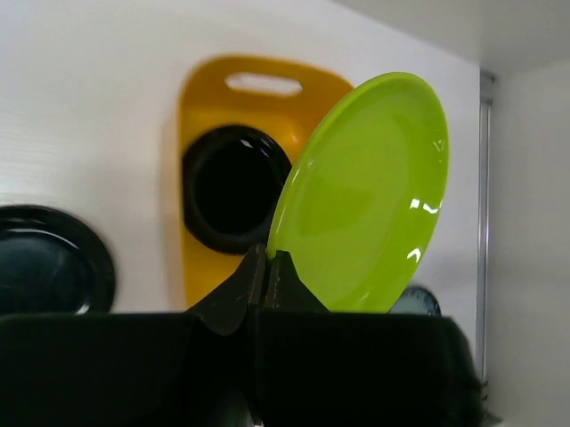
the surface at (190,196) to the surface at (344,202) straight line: 8.2 inches
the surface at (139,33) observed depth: 14.1 inches
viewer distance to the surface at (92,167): 13.3 inches
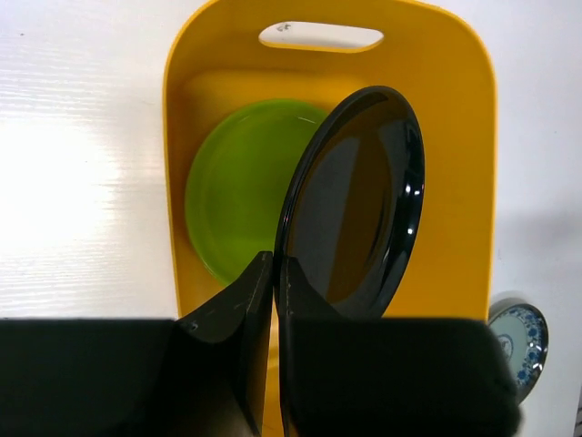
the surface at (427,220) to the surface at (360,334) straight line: 11.1 inches
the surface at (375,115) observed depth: 7.2 inches
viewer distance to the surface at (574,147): 18.0 inches
